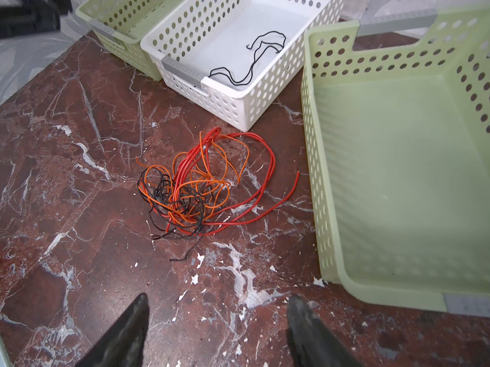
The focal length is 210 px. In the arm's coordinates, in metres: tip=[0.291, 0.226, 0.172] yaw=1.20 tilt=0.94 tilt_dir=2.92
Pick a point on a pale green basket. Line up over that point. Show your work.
Pale green basket: pixel (409, 115)
Where the gripper would land: (240, 296)
Error right in the picture ≈ 0.241 m
Error up in the picture ≈ 0.204 m
Picture right, in the arm's axes = (cos(yaw), sin(yaw)) = (cos(1.20), sin(1.20)) = (0.362, 0.932)
Picture up, in the arm's axes = (-sin(yaw), cos(yaw)) = (-0.932, 0.362)
Move = error right × picture right + error up × picture up = 0.241 × (0.362, 0.932) + 0.204 × (-0.932, 0.362) = (-0.103, 0.298) m
Target = tip + move = (0.291, 0.226) + (-0.103, 0.298) = (0.188, 0.524) m
Distance to move = √((-0.103)² + 0.298²) = 0.315 m
Lined up before moving (within 0.02 m)? 0.315 ≥ 0.02, so no
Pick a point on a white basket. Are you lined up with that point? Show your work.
White basket: pixel (199, 40)
Where the gripper would land: (240, 296)
Error right in the picture ≈ -0.051 m
Error up in the picture ≈ 0.414 m
Picture right, in the arm's axes = (cos(yaw), sin(yaw)) = (cos(1.20), sin(1.20)) = (0.362, 0.932)
Picture up, in the arm's axes = (-sin(yaw), cos(yaw)) = (-0.932, 0.362)
Move = error right × picture right + error up × picture up = -0.051 × (0.362, 0.932) + 0.414 × (-0.932, 0.362) = (-0.404, 0.102) m
Target = tip + move = (0.291, 0.226) + (-0.404, 0.102) = (-0.113, 0.328) m
Distance to move = √((-0.404)² + 0.102²) = 0.417 m
Lined up (within 0.02 m)? 0.417 ≥ 0.02, so no
